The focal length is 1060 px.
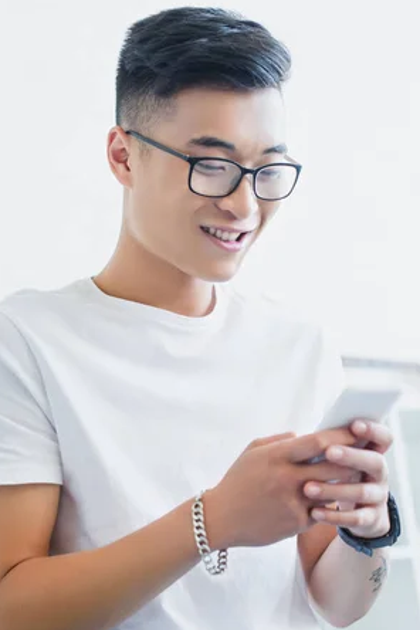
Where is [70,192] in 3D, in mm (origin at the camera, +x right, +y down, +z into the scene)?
(-298, -261, 2253)

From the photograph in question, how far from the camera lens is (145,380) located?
1.28m

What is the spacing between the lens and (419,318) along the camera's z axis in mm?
2740

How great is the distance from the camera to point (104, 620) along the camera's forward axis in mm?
1083

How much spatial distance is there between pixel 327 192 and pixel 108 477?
1641 millimetres

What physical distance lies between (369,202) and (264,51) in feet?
4.91

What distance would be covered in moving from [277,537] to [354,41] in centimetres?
206

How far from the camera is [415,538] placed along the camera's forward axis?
2.12 meters

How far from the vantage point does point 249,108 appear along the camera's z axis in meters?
1.27

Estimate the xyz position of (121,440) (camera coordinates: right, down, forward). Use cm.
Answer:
(-10, 15, 123)

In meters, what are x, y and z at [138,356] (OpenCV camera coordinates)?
(-0.09, 0.05, 1.30)

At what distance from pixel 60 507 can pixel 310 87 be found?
5.82 ft

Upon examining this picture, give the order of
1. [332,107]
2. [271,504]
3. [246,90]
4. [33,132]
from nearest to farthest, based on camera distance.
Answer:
[271,504], [246,90], [33,132], [332,107]

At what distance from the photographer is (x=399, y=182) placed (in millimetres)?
2821

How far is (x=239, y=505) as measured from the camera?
1.03 metres

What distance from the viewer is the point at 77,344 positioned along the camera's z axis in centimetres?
128

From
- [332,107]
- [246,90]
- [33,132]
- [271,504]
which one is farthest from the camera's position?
[332,107]

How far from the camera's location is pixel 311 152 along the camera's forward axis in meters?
2.71

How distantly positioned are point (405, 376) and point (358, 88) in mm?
838

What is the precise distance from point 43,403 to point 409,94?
1965mm

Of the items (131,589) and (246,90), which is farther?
(246,90)

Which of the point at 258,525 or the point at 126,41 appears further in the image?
the point at 126,41

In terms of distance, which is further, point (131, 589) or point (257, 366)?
point (257, 366)
